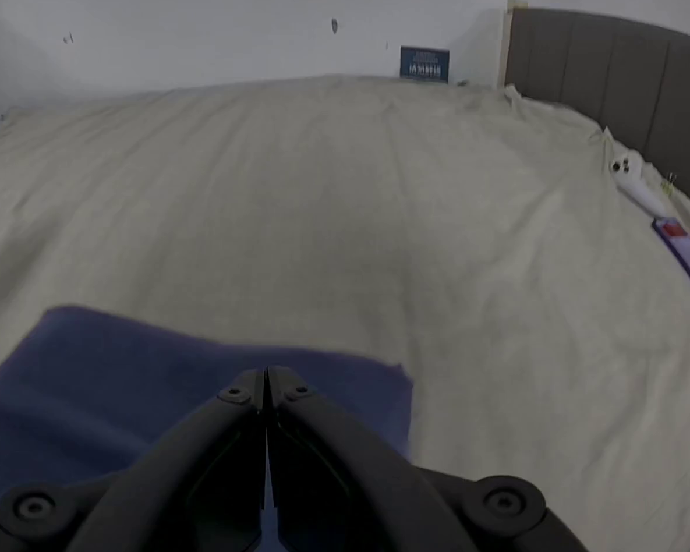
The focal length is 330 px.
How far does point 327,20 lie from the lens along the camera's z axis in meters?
0.830

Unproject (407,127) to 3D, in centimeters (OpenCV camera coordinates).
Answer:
(11.3, -24.2, 51.4)

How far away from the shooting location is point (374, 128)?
1.641 ft

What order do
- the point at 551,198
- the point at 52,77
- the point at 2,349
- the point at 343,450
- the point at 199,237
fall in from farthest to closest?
1. the point at 52,77
2. the point at 551,198
3. the point at 199,237
4. the point at 2,349
5. the point at 343,450

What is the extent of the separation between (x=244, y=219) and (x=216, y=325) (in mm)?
124

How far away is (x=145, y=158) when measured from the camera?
0.386 meters

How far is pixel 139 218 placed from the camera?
0.926 ft

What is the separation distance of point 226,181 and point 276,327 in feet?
0.691

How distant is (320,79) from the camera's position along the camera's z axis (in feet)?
2.827

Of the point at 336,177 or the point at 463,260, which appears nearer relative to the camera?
the point at 463,260

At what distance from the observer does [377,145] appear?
447 mm

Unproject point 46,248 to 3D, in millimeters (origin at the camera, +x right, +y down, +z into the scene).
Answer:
(-290, -17, 232)

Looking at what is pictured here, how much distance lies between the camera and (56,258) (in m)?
0.226

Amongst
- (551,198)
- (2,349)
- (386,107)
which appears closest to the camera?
(2,349)

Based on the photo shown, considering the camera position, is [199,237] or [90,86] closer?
[199,237]

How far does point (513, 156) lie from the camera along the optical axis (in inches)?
17.65

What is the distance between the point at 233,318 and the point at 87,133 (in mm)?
594

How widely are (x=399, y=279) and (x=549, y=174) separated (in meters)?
0.324

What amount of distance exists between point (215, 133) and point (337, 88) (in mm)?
435

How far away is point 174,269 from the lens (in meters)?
0.240

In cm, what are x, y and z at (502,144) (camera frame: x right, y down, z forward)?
(26.7, -20.0, 48.0)

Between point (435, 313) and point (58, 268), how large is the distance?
0.319m

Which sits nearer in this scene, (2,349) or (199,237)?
(2,349)
